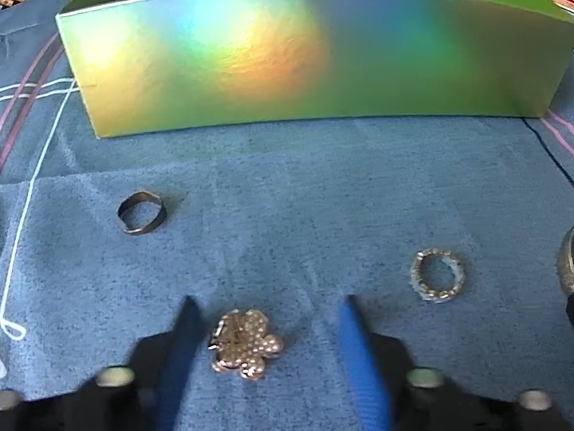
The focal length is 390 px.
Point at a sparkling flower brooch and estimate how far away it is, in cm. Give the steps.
Pixel: (247, 341)
Edge pixels: (216, 324), (267, 363)
Apparent size = sqrt((267 - 216)**2 + (363 - 324)**2) = 64 px
Real size ~ 2.0 cm
Distance = focal length * real size / apparent size = 390 * 2.0 / 64 = 12.2 cm
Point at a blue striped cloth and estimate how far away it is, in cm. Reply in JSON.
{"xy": [330, 185], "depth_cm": 16.7}
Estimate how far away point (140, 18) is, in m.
0.137
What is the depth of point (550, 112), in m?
0.206
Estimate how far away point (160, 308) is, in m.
0.131
